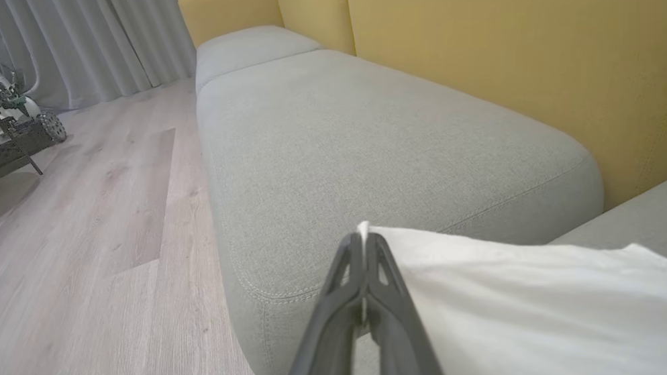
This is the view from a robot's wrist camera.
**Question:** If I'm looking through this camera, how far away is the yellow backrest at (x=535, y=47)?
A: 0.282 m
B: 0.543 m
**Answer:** B

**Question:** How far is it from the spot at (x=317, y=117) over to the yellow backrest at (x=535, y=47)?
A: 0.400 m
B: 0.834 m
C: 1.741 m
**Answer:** A

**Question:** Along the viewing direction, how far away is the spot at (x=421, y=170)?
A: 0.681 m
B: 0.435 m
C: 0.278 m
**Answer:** B

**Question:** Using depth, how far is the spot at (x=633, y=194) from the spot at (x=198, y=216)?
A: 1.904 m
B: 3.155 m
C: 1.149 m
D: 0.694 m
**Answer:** C

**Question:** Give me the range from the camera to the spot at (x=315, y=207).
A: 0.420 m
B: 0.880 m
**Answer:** A

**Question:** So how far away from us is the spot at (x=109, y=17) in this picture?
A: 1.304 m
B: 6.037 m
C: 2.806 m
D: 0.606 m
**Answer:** C

